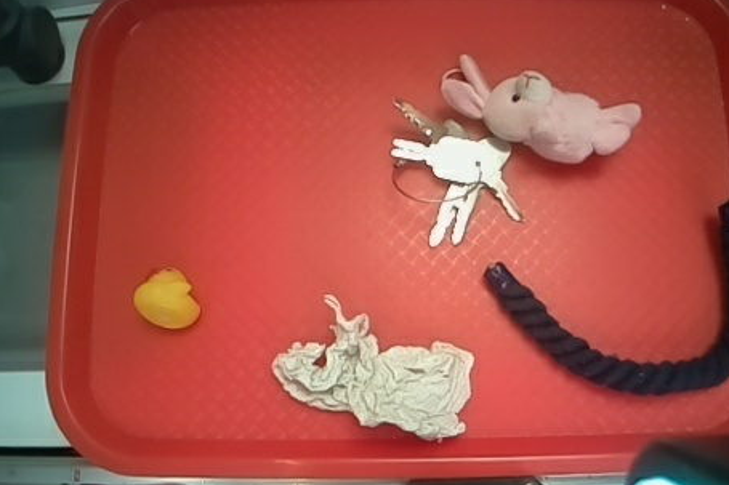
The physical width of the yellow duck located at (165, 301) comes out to 1.1 inches.
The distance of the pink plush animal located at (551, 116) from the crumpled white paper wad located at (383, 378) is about 6.2 inches.
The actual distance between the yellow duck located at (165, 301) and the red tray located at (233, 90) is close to 5.1 inches.
